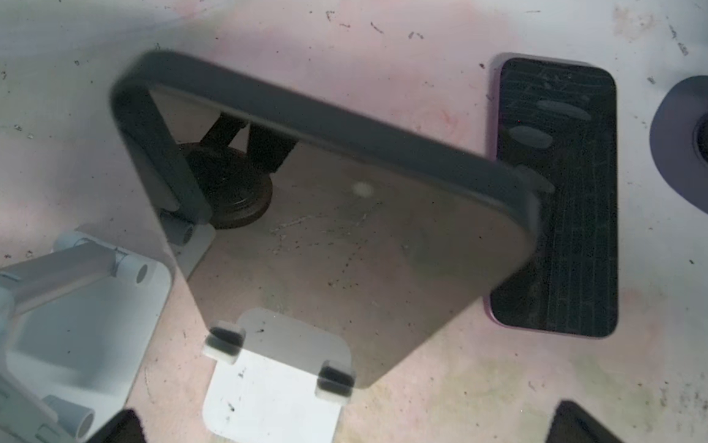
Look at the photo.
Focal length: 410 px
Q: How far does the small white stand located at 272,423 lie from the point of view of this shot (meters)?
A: The depth is 0.213 m.
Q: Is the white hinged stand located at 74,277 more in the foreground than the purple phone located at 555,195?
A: Yes
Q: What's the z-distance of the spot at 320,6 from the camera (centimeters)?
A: I'd estimate 25.6 cm.
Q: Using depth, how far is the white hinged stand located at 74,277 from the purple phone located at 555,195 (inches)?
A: Estimated: 9.6 in.
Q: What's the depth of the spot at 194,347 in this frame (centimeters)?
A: Around 22.2 cm.
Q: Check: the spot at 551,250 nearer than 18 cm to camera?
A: No
